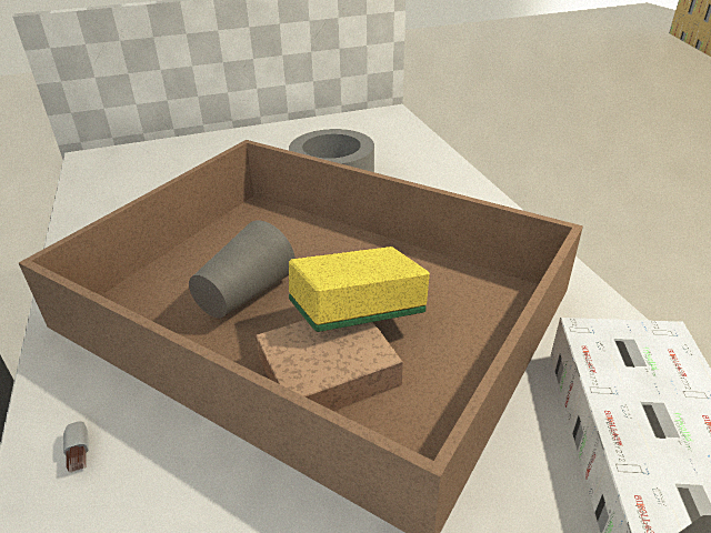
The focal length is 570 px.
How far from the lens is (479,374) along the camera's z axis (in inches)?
18.46

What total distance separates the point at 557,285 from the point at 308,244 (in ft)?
0.884

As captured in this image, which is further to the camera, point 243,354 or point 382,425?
point 243,354

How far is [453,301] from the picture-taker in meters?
0.546

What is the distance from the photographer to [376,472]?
345 mm

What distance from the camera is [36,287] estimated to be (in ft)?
1.620

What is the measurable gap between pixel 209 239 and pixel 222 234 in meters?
0.016

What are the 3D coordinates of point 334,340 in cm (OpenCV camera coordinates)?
(-1.7, 6.1, 46.5)

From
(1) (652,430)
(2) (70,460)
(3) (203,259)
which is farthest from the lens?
(3) (203,259)

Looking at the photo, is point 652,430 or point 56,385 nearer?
point 652,430

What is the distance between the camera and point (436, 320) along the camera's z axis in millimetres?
524

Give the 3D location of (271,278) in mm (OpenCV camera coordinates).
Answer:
(-79, 11, 534)

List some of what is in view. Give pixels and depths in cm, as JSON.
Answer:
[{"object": "cup", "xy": [242, 269], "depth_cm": 50.8}, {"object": "plug", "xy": [76, 445], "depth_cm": 40.8}, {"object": "box", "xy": [330, 362], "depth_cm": 44.5}, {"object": "sponge", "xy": [357, 288], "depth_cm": 45.0}]

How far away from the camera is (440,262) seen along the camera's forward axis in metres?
0.598

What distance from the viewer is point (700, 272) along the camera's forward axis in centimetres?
208.2

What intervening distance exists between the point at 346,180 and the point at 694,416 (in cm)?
39.4

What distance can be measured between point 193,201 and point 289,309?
190mm

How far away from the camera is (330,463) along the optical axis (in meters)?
0.371
